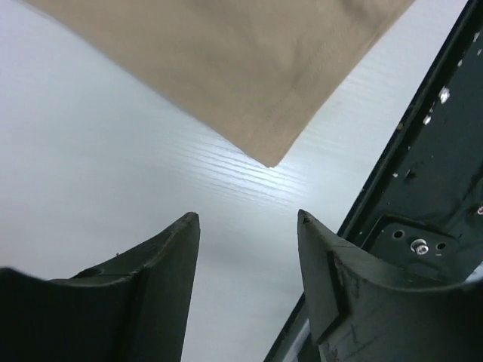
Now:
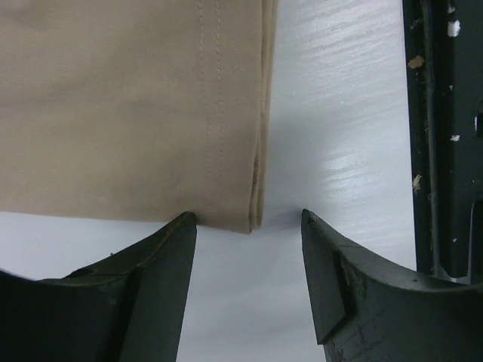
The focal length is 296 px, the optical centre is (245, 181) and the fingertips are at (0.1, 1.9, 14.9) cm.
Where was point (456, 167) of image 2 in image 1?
[386, 191]
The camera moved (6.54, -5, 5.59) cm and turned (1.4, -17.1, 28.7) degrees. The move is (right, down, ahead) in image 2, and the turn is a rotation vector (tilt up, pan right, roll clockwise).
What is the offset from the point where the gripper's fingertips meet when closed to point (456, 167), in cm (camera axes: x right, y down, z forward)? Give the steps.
Match in image 1: (386, 191)
Lens distortion: small
Without the rotation = (386, 191) rotated by (-1.4, 17.1, -28.7) degrees = (498, 92)
Parallax in y = 92 - 167 = -75 px
Pixels from centre = 92 - 181 = -89 px
Depth = (focal length × move down - pixels from centre × move ahead) / parallax = (296 × (-5) - (-89) × 5.59) / (-75) = (-1480 - (-497.51)) / (-75) = -982.49 / (-75) = 13.1 cm
Right of the camera ≈ 9.5 cm
Down from the camera ≈ -0.6 cm
Offset = (right, down, depth) - fingertips = (9.5, -0.6, 13.1) - (0.1, 1.9, 14.9) = (9.4, -2.5, -1.8) cm
Between the fingers? no
